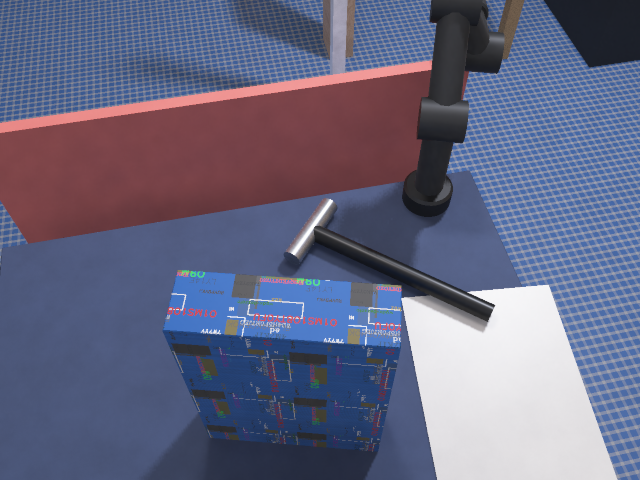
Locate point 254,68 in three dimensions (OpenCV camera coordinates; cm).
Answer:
(-25.6, -66.9, 253.6)

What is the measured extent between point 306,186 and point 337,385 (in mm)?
559

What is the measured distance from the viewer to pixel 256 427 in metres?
0.735

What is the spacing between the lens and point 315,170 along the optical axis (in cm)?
109.5

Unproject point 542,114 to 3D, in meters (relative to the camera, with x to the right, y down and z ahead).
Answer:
(0.816, -0.460, 2.382)

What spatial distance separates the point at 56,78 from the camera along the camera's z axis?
2508mm

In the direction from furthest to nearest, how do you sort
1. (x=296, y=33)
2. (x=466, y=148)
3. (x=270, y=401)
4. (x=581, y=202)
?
(x=296, y=33)
(x=466, y=148)
(x=581, y=202)
(x=270, y=401)

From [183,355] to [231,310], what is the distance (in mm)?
70

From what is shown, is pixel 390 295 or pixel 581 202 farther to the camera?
pixel 581 202

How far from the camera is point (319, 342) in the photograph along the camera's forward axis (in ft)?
1.790

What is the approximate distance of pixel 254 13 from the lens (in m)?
2.736

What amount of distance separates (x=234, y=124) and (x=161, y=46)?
5.983ft

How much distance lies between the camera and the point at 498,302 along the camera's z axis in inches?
34.80

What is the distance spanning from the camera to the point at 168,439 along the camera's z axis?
30.71 inches

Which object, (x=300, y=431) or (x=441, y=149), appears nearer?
(x=300, y=431)

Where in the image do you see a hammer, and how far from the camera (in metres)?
(379,262), 0.894 metres

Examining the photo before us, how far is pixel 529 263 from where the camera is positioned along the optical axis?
2008mm

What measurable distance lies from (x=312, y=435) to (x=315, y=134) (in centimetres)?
48.2
